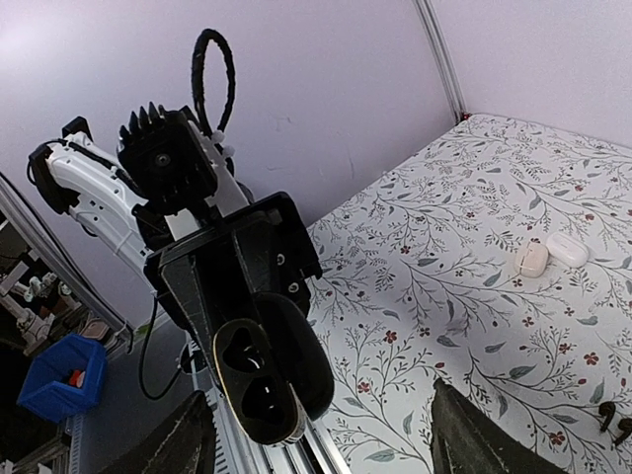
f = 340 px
<question>the depth at the spot at (546, 207)? A rough figure will do. Tell me briefly.</question>
<answer>Depth: 18 inches.</answer>
<question>At what distance from the camera does the spot at (128, 40) appear? A rough figure will do. Tell me briefly.</question>
<answer>19 inches.</answer>
<question>Say the depth of the spot at (329, 121). A rough figure will do. Tell me briefly.</question>
<answer>It's roughly 28 inches from the lens.</answer>
<question>Work out how much farther the spot at (340, 305) lies from the camera than the spot at (536, 263) does. A rough figure will do. Tell me briefly.</question>
<answer>Roughly 5 inches farther from the camera.</answer>
<question>Which is closer to the camera if you compare the spot at (392, 310) and the spot at (151, 74)? Tell me briefly.</question>
<answer>That would be the spot at (392, 310).</answer>
<question>What is the distance between the spot at (536, 263) and the spot at (128, 40), measured point to point? A rough figure will do. Tell me briefly.</question>
<answer>My estimate is 30 inches.</answer>
